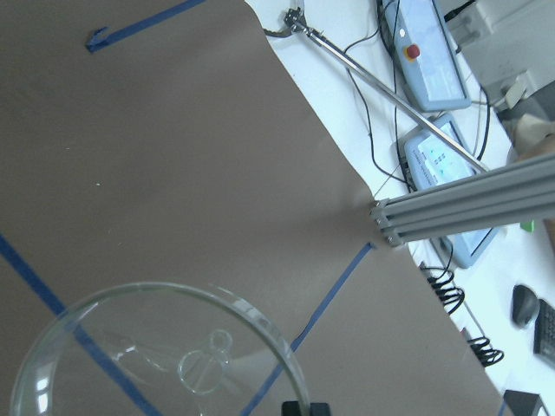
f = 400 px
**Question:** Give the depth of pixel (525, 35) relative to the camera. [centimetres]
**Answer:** ~202.0 centimeters

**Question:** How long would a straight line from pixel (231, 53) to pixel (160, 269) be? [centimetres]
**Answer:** ~28.8 centimeters

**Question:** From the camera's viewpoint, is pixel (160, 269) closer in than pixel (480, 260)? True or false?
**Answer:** true

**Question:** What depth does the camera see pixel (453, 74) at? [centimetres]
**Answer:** ~95.3 centimeters

